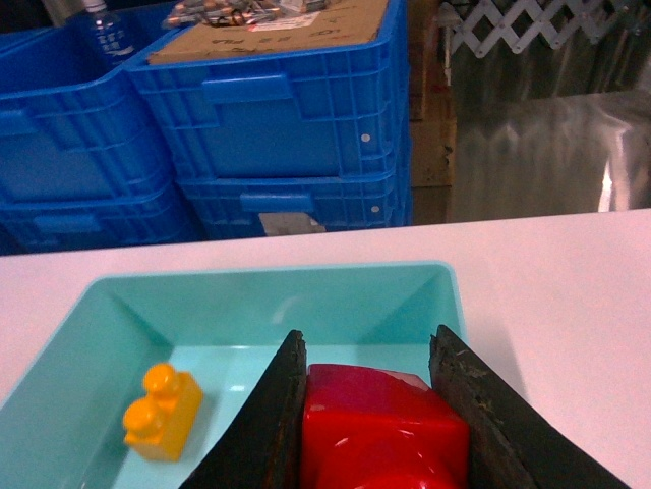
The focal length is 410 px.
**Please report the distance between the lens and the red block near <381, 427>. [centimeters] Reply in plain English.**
The depth of the red block near <381, 427> is 7.7 cm.

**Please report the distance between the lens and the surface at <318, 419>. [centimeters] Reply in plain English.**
The depth of the surface at <318, 419> is 7.7 cm.

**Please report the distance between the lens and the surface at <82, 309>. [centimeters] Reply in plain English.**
The depth of the surface at <82, 309> is 34.8 cm.

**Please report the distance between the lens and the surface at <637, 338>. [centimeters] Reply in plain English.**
The depth of the surface at <637, 338> is 36.4 cm.

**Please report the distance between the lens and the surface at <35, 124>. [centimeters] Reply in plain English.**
The depth of the surface at <35, 124> is 49.9 cm.

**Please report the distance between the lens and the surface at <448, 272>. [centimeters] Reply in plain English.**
The depth of the surface at <448, 272> is 31.4 cm.

